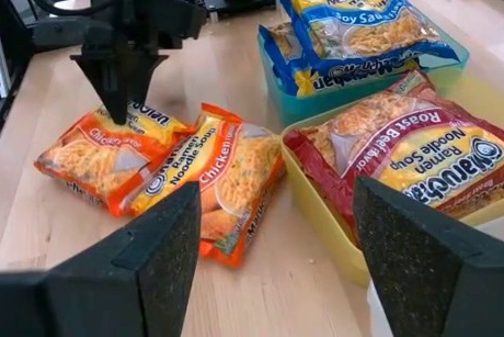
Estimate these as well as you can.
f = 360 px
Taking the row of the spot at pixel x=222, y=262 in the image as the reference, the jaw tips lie above it.
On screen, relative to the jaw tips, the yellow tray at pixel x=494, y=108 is higher.
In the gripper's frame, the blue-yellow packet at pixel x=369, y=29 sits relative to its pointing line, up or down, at 36 millimetres up.
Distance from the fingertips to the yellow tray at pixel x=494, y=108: 291 millimetres.
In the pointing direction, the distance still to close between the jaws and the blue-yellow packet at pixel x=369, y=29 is 240 millimetres.
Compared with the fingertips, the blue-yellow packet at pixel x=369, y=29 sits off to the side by 105 millimetres to the right.
